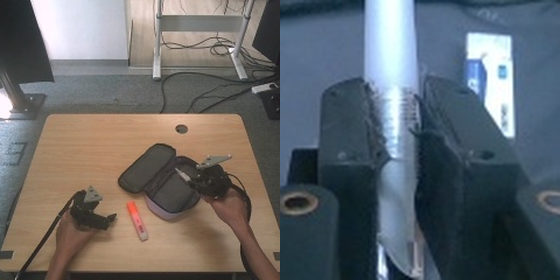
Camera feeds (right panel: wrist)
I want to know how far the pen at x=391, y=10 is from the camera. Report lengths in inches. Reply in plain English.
About 3.9 in from the camera.
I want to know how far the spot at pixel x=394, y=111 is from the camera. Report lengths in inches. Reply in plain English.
About 3.7 in from the camera.
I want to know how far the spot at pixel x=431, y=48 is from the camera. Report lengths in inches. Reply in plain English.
About 8.0 in from the camera.
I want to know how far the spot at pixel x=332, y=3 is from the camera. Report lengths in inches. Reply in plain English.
About 8.0 in from the camera.
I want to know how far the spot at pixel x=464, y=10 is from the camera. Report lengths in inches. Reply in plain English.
About 8.3 in from the camera.
